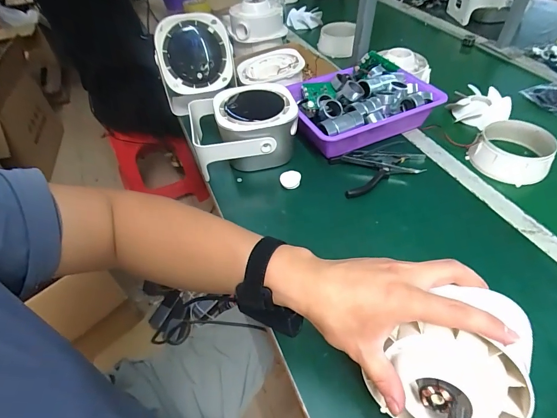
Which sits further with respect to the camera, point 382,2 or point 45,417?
point 382,2

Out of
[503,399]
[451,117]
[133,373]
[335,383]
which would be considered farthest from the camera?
[451,117]

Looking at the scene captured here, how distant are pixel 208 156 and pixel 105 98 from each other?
3.231 feet

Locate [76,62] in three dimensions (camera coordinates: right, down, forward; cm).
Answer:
(-74.8, -54.1, 122.7)

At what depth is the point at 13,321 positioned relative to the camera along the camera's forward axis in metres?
0.239

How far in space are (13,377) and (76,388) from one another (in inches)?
2.14

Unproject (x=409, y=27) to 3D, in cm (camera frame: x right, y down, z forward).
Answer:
(44.3, -61.5, 113.6)

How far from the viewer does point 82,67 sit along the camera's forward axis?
122.5 cm

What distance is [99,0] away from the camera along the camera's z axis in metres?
0.988

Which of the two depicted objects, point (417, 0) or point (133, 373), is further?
point (417, 0)

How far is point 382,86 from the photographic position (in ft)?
2.188

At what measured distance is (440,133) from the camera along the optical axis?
0.738 m

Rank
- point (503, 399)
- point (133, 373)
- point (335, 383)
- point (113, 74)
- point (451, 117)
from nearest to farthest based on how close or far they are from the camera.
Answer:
point (503, 399), point (335, 383), point (133, 373), point (451, 117), point (113, 74)

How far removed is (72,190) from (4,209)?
0.254ft

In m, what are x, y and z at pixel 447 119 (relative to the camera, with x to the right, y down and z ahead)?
(0.377, -0.199, 0.747)

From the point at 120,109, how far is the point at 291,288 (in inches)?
50.33

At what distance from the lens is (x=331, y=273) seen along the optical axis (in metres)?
0.296

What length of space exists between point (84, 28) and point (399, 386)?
4.354 ft

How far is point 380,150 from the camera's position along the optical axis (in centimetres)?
63.5

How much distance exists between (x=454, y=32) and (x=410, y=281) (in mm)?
1059

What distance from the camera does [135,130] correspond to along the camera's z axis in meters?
1.356

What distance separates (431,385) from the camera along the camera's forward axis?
269 mm

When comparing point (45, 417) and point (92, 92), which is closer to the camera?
point (45, 417)
